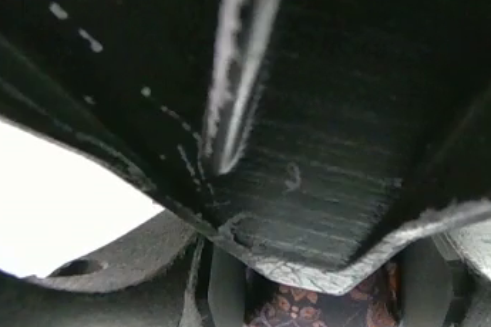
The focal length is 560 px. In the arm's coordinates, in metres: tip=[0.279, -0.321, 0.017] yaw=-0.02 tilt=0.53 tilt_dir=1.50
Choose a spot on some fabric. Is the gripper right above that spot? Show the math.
Fabric: pixel (282, 313)
Where the gripper would land: (323, 140)
Gap right in the picture ≈ -0.010 m
Gap up in the picture ≈ -0.019 m
Picture right, in the arm's axes = (cos(yaw), sin(yaw)) = (cos(-0.02), sin(-0.02)) = (1.000, -0.020)
Picture up, in the arm's axes = (-sin(yaw), cos(yaw)) = (0.020, 1.000)
Move = gap right · picture right + gap up · picture up = -0.010 · (1.000, -0.020) + (-0.019) · (0.020, 1.000) = (-0.010, -0.019) m
New position = tip + move = (0.279, -0.321) + (-0.010, -0.019) = (0.269, -0.340) m
Length of the move = √((-0.010)² + (-0.019)²) = 0.021 m
Lined up (within 0.02 m)? 0.021 ≥ 0.02, so no
